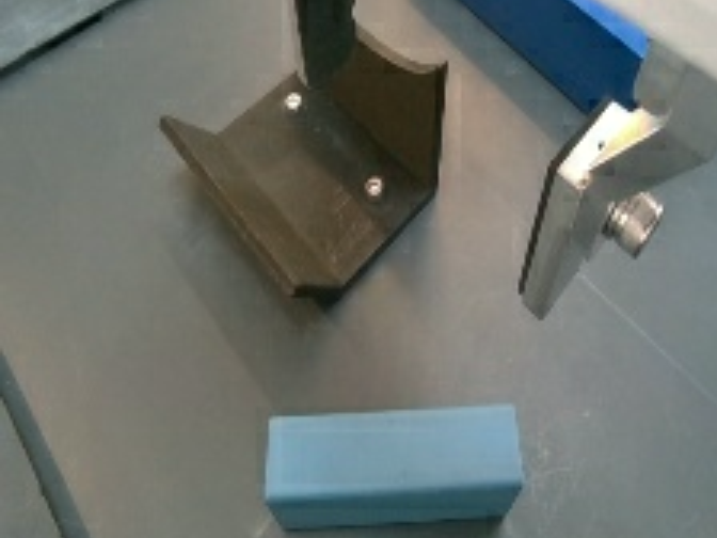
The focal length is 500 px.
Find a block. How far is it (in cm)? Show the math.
Position in the image: (459, 462)
Opposite edges: (265, 474), (521, 460)
Span in pixels = sqrt((521 - 265)^2 + (474 - 460)^2) = 256 px
Physical span ≈ 9.9 cm
Depth = focal length * physical span / span in pixels = 500 * 9.9 / 256 = 19.3 cm
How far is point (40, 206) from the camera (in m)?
0.30
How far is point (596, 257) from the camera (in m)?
0.28
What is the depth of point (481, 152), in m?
0.32
